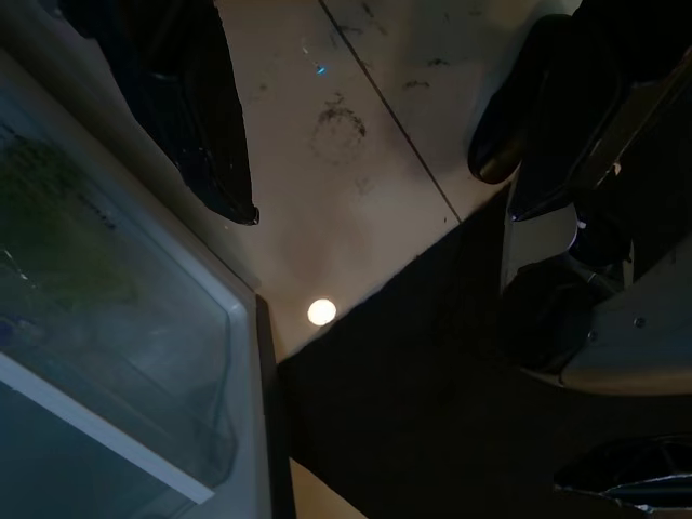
### Give me the depth of point 202,450. (Unit: mm)
255 mm from the camera.

### Point 350,325 is how far from the camera? (Unit: mm)
580 mm from the camera.

### Could you estimate how far point 307,353 is from the camera? (Unit: mm)
About 581 mm from the camera.

### Work out how far point 243,457 is from the camera's viewpoint. (Unit: mm)
273 mm or so.

### Depth reading at point 435,44? (Unit: mm)
About 471 mm from the camera.

### Distance of point 537,354 from the lens? (Unit: mm)
That's 306 mm.

